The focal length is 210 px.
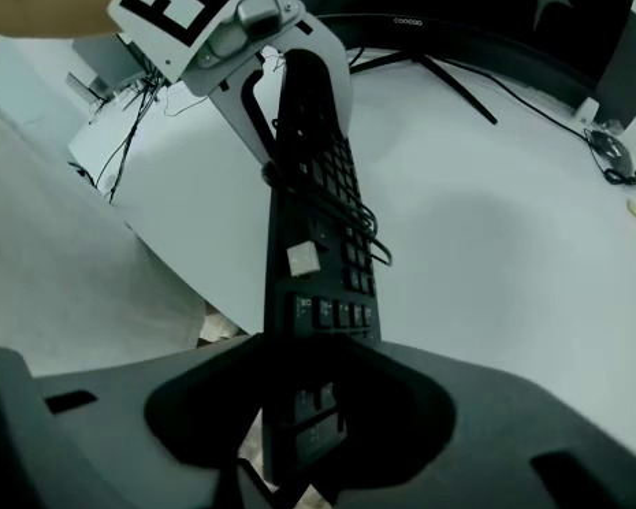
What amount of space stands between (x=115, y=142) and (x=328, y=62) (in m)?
0.802

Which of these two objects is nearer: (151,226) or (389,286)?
(389,286)

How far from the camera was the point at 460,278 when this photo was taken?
0.192 meters

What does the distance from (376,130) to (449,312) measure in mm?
252

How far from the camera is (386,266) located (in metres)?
0.209

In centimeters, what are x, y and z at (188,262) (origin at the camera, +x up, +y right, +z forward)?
(-1.3, -17.5, 24.8)

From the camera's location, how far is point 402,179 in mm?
235

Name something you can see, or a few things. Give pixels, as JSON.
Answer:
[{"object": "keys", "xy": [353, 256]}]

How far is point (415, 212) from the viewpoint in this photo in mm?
220

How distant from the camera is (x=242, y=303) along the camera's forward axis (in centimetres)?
22.0

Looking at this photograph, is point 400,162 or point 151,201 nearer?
point 400,162

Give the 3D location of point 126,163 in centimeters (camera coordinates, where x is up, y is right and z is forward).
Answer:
(23.2, -50.3, 37.8)

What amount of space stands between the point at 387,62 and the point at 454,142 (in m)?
0.240

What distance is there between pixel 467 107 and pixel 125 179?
727mm

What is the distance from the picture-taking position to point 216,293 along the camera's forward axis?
22.8 centimetres

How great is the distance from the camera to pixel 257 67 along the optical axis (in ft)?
0.371

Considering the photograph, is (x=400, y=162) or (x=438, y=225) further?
(x=400, y=162)

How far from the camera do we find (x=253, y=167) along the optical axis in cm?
27.8
